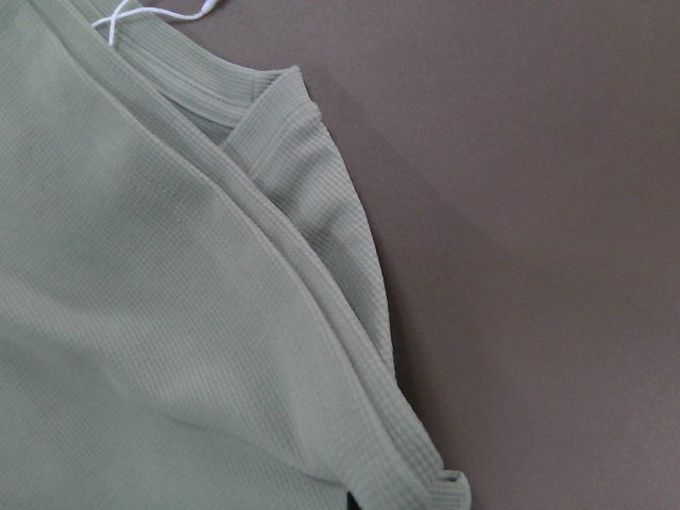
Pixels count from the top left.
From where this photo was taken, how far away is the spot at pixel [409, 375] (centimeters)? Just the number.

20.2

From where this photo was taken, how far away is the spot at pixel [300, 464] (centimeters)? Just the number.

17.5

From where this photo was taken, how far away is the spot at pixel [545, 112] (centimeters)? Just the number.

19.5

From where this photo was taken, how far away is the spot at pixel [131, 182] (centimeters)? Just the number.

21.1

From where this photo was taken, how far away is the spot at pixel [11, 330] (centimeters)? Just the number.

21.2

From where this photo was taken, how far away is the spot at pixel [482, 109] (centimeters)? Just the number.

19.8

